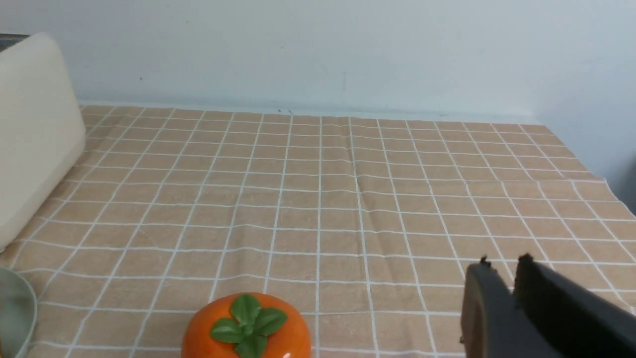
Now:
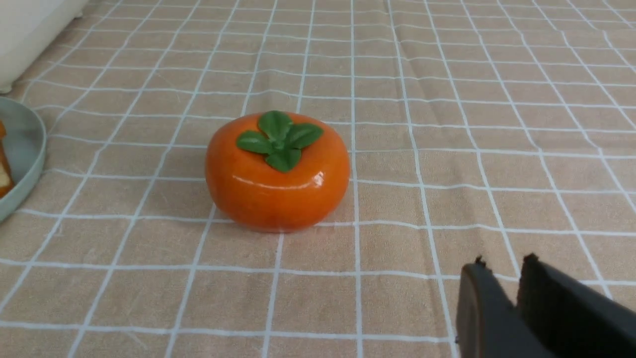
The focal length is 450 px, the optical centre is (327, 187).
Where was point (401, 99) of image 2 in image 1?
[361, 255]
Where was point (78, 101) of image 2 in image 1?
[67, 262]
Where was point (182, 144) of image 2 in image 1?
[161, 309]
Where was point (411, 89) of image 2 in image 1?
[370, 244]
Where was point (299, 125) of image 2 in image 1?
[267, 309]
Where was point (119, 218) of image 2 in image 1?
out of view
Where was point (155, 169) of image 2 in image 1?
[135, 338]
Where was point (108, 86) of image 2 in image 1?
[95, 245]
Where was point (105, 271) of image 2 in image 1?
out of view
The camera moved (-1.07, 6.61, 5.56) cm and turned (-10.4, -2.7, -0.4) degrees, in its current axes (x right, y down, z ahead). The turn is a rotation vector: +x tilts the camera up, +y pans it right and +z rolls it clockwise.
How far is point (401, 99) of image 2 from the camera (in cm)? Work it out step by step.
Match in image 1: (361, 255)
Lens distortion: small
With the camera's turn undone = (361, 255) rotated by (10.4, 2.7, 0.4) degrees = (382, 173)
Disparity in y = 173 - 99 = 74 px
Pixels from centre = 173 - 187 = -14 px
Depth = (focal length * move down - pixels from centre * move ahead) / disparity = (450 * 6.61 - (-14) * 5.56) / 74 = (2974.5 - (-77.84)) / 74 = 3052.34 / 74 = 41.2 cm
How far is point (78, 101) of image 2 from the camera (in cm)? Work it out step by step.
Match in image 1: (67, 262)
Lens distortion: small
With the camera's turn undone = (67, 262) rotated by (10.4, 2.7, 0.4) degrees = (97, 177)
Disparity in y = 177 - 101 = 76 px
Pixels from centre = 177 - 187 = -10 px
Depth = (focal length * move down - pixels from centre * move ahead) / disparity = (450 * 6.61 - (-10) * 5.56) / 76 = (2974.5 - (-55.6)) / 76 = 3030.1 / 76 = 39.9 cm
